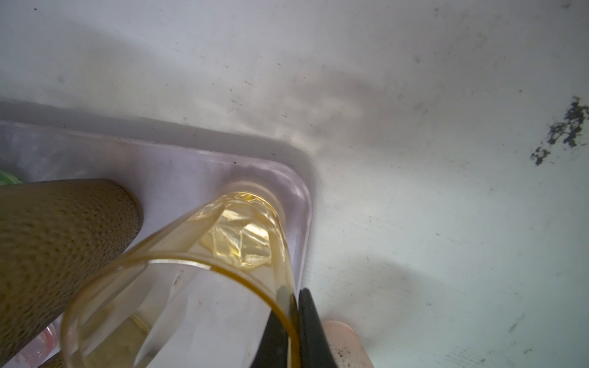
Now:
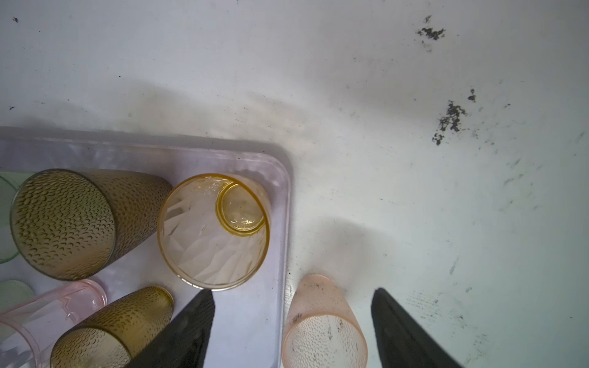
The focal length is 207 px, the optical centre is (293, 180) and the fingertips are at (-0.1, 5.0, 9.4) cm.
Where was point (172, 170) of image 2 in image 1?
[133, 172]
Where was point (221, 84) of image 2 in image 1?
[209, 36]
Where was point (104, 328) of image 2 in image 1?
out of view
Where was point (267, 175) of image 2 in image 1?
[278, 189]
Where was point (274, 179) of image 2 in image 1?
[288, 195]
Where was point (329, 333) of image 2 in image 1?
out of view
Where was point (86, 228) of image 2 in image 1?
out of view
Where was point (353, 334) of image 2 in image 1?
out of view
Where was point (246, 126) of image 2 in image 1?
[248, 112]
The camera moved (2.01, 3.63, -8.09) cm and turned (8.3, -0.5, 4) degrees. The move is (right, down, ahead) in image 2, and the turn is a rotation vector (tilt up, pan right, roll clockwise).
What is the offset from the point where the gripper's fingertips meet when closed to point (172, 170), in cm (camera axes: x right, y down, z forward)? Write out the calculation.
Match in image 1: (133, 172)
Lens distortion: small
Corrected for the turn = (133, 172) rotated by (-8.3, 0.5, -4) degrees = (135, 213)
Disparity in y = 213 − 170 = 43 px
Pixels from centre = 213 − 180 = 33 px
Depth = (focal length × move down − pixels from centre × move ahead) / disparity = (207 × 3.63 − 33 × (-8.09)) / 43 = (751.41 − (-266.97)) / 43 = 1018.38 / 43 = 23.7 cm
Right of the camera = (x − centre x) × depth / focal length = (172 − 293) × 23.7 / 207 = -13.9 cm
Down from the camera = (y − centre y) × depth / focal length = (170 − 180) × 23.7 / 207 = -1.1 cm
From the fingertips = (right, down, depth) − fingertips = (-13.9, -1.1, 23.7) − (-0.1, 5.0, 9.4) = (-13.8, -6.1, 14.3) cm
Would the fingertips close on that exact spot? no
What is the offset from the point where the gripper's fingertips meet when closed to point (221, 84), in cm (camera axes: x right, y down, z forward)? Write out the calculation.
Match in image 1: (209, 36)
Lens distortion: small
Corrected for the turn = (209, 36) rotated by (-8.3, 0.5, -4) degrees = (210, 82)
Disparity in x = 210 − 221 = -11 px
Pixels from centre = 210 − 293 = -83 px
Depth = (focal length × move right − pixels from centre × move ahead) / disparity = (207 × 2.01 − (-83) × (-8.09)) / (-11) = (416.07 − 671.47) / (-11) = -255.4 / (-11) = 23.2 cm
Right of the camera ≈ -8.1 cm
Down from the camera ≈ -10.1 cm
From the fingertips = (right, down, depth) − fingertips = (-8.1, -10.1, 23.2) − (-0.1, 5.0, 9.4) = (-8.0, -15.1, 13.8) cm
Would the fingertips close on that exact spot? no
